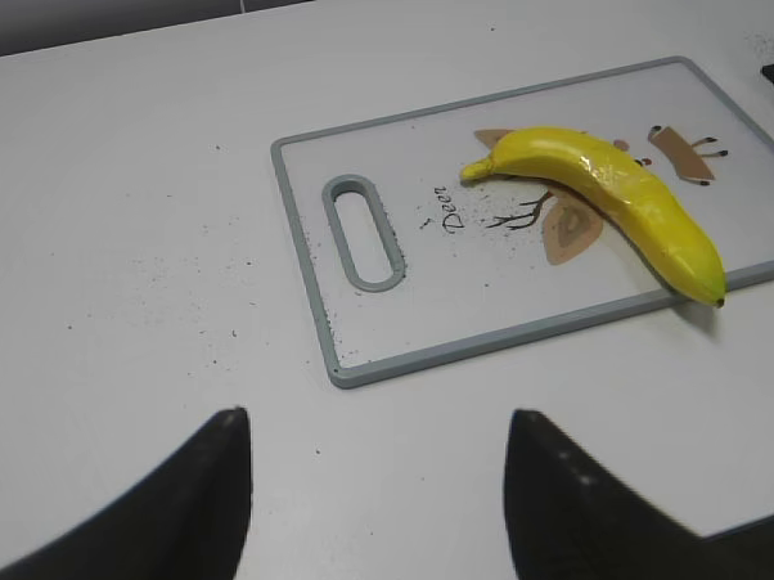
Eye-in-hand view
Q1. Would you say the banana is left or right of the gripper? Use a full sentence.
A1. With respect to the fingers, the banana is located on the right.

Q2. i need the depth for the banana
Use a full sentence.
A2. The camera sees the banana at a depth of 402 millimeters.

